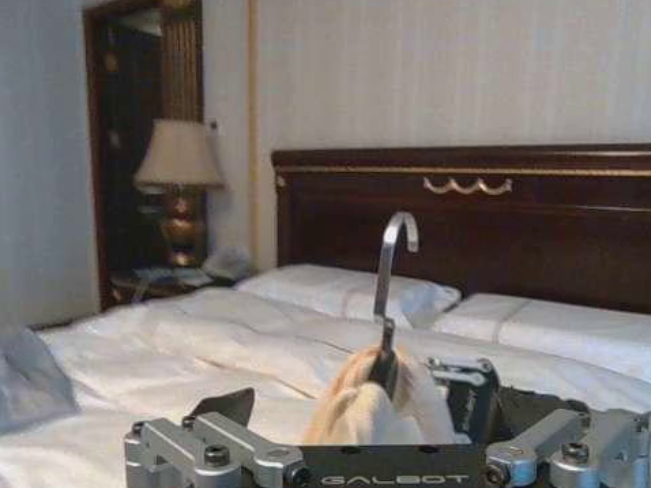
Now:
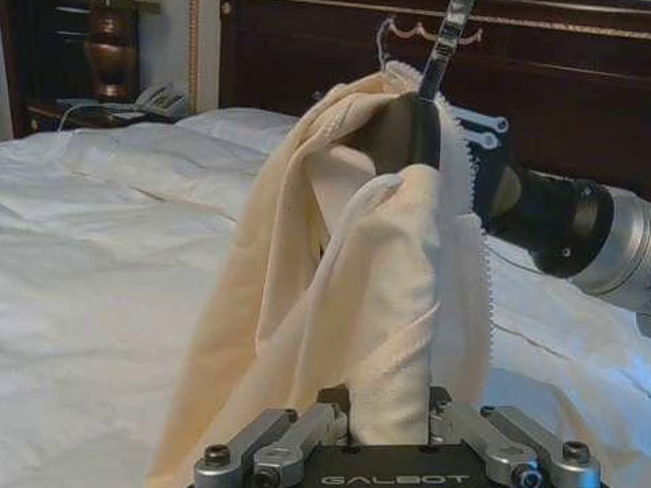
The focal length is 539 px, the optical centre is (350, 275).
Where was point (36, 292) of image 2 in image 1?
[108, 475]
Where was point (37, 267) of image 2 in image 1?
[110, 449]
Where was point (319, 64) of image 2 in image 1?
[365, 222]
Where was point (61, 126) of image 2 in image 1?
[140, 296]
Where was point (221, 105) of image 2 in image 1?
[279, 264]
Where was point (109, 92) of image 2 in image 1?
[181, 260]
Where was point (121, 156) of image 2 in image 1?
[188, 327]
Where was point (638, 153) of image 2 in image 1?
out of view
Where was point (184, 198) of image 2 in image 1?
[242, 365]
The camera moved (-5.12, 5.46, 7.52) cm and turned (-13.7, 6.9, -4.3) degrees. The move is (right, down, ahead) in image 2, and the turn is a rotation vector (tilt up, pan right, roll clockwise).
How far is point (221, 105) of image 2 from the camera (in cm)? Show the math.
Match in image 1: (279, 264)
Lens distortion: small
Without the rotation = (279, 264) rotated by (13.7, -6.9, 4.3) degrees = (214, 122)
Shift in y = 122 - 105 = 17 px
Pixels from centre = 122 - 275 = -153 px
Depth = (focal length * move down - pixels from centre * move ahead) / shift = (539 * 5.46 - (-153) * 7.52) / 17 = (2942.94 - (-1150.56)) / 17 = 4093.5 / 17 = 240.8 cm
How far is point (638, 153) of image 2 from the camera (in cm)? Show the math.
Match in image 1: out of view, so can't triangulate
Depth: about 163.1 cm
